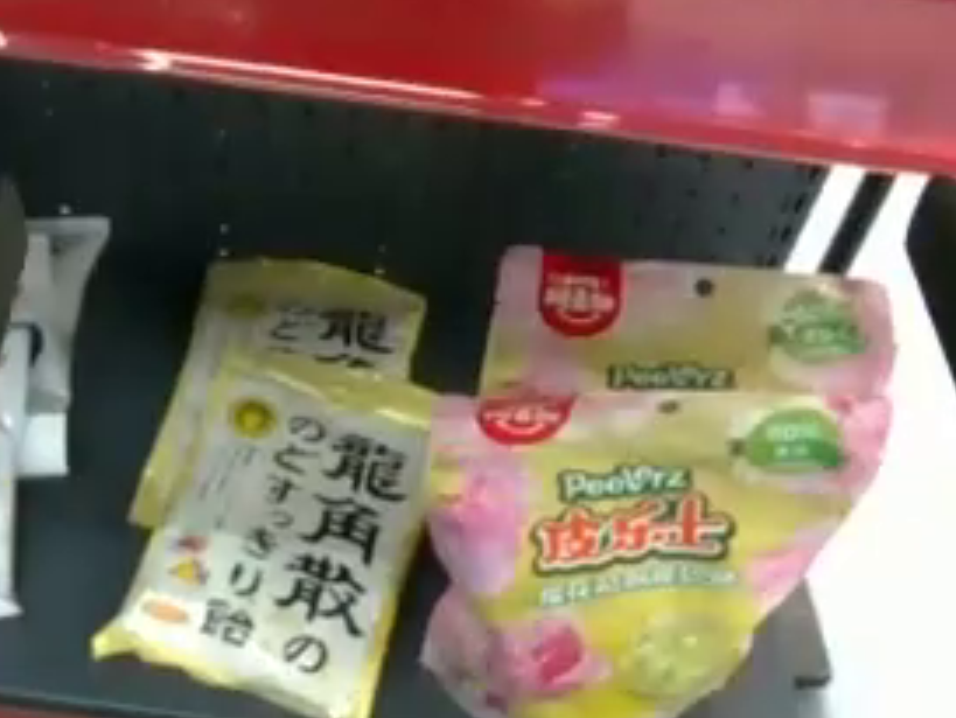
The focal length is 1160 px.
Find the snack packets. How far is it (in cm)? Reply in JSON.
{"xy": [302, 485], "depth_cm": 60.5}
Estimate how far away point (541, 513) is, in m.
0.466
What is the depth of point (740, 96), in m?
0.233
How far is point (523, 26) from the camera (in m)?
0.228
